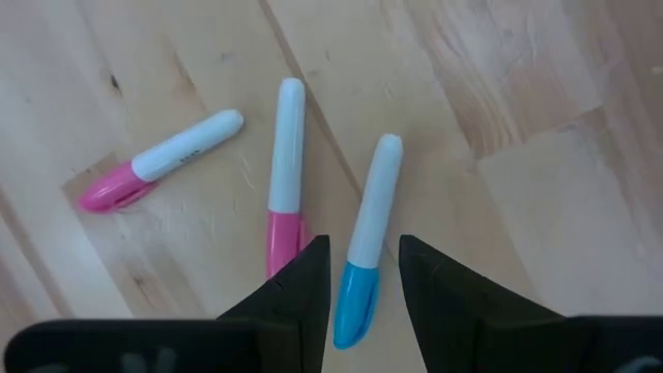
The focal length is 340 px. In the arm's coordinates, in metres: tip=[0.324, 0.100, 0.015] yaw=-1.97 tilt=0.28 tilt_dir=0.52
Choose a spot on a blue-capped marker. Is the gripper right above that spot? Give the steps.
Blue-capped marker: at (357, 296)
Spot straight below the gripper: (372, 226)
Error right in the image ≈ -0.004 m
Error up in the image ≈ -0.028 m
Image right, in the arm's axes = (cos(yaw), sin(yaw)) = (cos(-1.97), sin(-1.97)) = (-0.389, -0.921)
Image up, in the arm's axes = (-sin(yaw), cos(yaw)) = (0.921, -0.389)
Move = error right × image right + error up × image up = -0.004 × (-0.389, -0.921) + (-0.028) × (0.921, -0.389) = (-0.024, 0.015) m
New position = tip + move = (0.324, 0.100) + (-0.024, 0.015) = (0.300, 0.115) m
Length of the move = √((-0.024)² + 0.015²) = 0.028 m
Lined up (within 0.02 m)? 0.028 ≥ 0.02, so no
